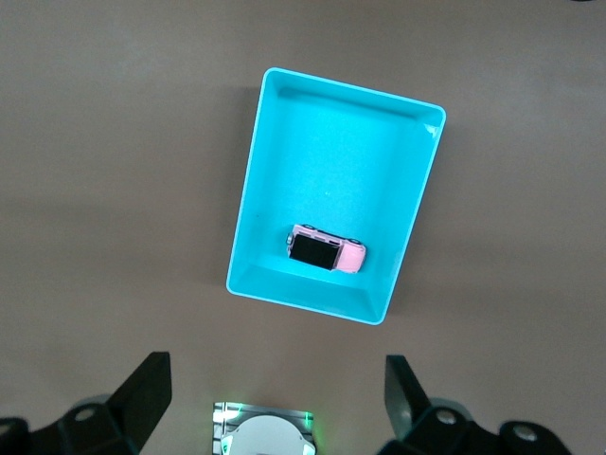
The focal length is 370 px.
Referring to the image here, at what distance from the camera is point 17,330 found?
679mm

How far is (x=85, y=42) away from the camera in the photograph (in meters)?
0.552

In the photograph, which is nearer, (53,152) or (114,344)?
(53,152)

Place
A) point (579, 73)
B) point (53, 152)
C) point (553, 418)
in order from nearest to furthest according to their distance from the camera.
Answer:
1. point (579, 73)
2. point (53, 152)
3. point (553, 418)

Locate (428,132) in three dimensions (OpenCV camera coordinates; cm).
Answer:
(16.2, -12.7, 48.0)

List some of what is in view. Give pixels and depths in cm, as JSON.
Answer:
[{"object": "pink jeep toy", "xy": [327, 249], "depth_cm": 57.3}, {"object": "turquoise bin", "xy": [331, 161], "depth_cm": 57.9}]

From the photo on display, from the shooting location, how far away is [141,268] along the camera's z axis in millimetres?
639

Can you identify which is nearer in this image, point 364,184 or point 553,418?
point 364,184

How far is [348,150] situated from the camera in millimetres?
573

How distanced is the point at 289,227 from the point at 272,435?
389 millimetres

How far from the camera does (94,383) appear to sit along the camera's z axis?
2.305 ft

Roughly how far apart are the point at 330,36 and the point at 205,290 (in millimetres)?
458

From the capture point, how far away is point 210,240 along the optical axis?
62.1 centimetres

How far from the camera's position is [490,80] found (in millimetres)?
540

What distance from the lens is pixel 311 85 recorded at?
1.631ft

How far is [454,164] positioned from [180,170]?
1.436 feet

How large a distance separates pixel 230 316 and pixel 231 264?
16.4 centimetres

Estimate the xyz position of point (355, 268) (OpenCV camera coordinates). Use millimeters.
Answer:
(81, 65, 597)
